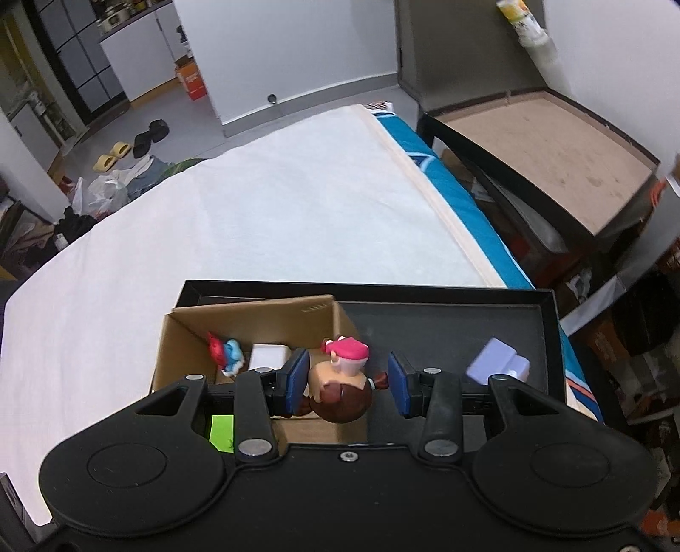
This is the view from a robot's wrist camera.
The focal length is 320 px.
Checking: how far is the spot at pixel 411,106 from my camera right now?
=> Roughly 133.2 centimetres.
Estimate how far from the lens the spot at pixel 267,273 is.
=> Roughly 38.0 centimetres.
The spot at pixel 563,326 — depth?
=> Roughly 55.4 centimetres.
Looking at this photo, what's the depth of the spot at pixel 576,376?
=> Roughly 26.4 centimetres.
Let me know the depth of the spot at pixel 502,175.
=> Roughly 41.1 centimetres.
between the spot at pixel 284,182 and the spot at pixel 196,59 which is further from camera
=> The spot at pixel 196,59.
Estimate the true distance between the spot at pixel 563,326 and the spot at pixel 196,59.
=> Roughly 158.6 centimetres.
